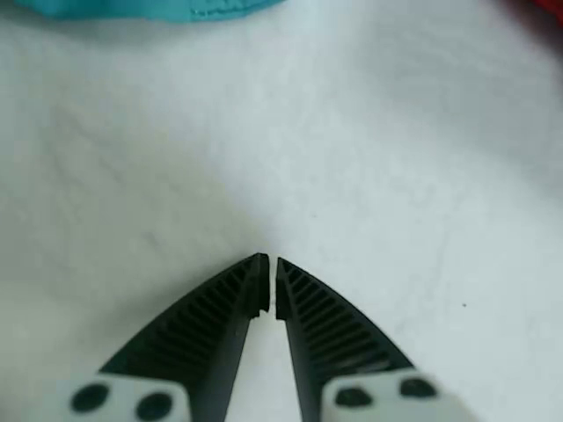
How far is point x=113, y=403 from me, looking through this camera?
It's 70mm away.

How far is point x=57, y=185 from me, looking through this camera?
It's 118mm away.

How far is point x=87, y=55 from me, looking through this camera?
It's 118mm away.

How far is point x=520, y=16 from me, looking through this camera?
It's 139mm away.

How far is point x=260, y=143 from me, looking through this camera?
It's 127mm away.

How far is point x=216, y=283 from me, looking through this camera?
It's 111mm away.

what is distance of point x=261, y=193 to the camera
That's 128mm.

